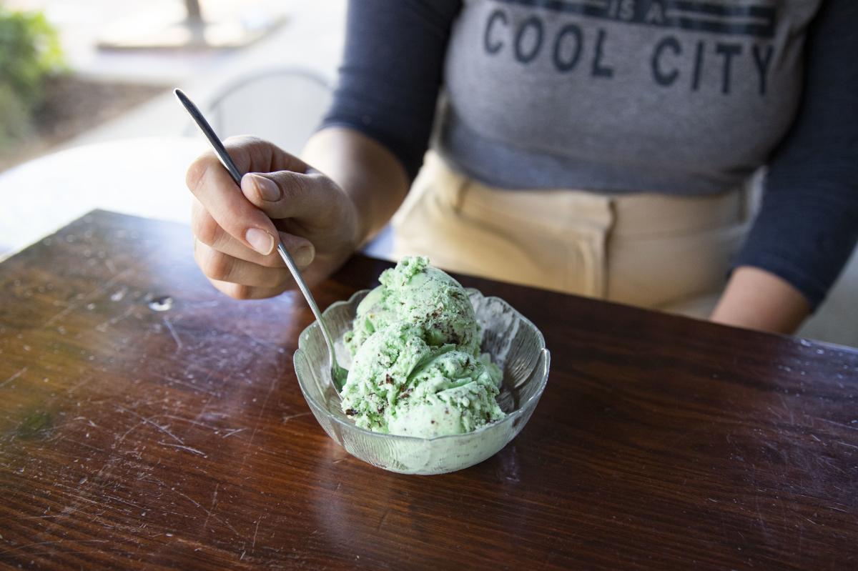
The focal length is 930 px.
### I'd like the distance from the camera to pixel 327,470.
46.4 centimetres

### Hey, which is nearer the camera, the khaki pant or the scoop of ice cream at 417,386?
the scoop of ice cream

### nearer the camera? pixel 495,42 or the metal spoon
the metal spoon

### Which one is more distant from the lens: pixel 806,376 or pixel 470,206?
pixel 470,206

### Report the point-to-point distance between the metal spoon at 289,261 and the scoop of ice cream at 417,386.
10.6 centimetres

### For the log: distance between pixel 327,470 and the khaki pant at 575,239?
36.0 centimetres

